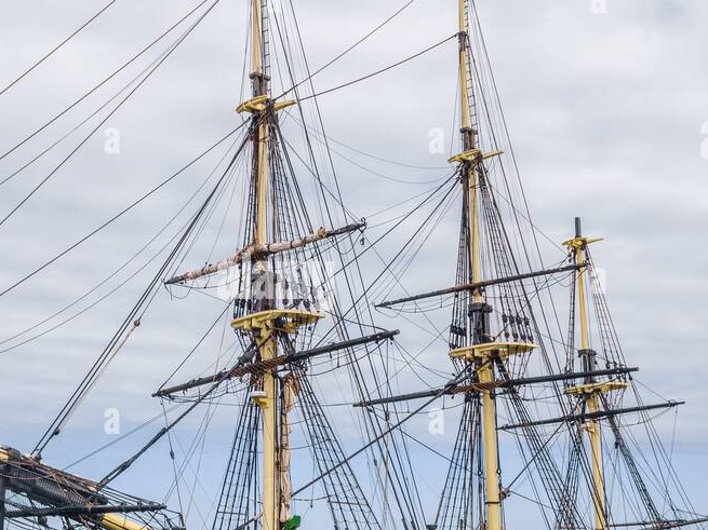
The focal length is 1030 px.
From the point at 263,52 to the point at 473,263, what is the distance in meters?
15.3

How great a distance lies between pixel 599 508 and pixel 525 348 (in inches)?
599

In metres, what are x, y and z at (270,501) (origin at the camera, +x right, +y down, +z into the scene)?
(-2.72, 7.73, 32.98)

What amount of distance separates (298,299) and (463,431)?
1559cm

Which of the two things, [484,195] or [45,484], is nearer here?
[45,484]

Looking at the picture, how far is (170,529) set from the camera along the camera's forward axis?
1188 inches

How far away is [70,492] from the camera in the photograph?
2898 centimetres

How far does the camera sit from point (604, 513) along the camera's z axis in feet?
183

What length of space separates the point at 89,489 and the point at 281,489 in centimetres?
767

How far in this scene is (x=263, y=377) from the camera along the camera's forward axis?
115 feet

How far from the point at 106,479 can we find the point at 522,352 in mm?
21894

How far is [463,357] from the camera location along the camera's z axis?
1837 inches

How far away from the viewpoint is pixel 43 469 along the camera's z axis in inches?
1120

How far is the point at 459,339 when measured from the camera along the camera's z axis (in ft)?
156

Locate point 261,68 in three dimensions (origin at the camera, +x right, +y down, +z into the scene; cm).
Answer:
(-341, -713, 3772)

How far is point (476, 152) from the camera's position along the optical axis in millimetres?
48713

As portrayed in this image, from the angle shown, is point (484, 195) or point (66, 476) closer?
point (66, 476)

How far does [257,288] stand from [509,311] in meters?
15.0

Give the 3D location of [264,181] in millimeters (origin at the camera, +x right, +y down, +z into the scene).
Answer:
(-3245, -2976, 36983)

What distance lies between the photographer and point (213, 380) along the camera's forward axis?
34.7 metres
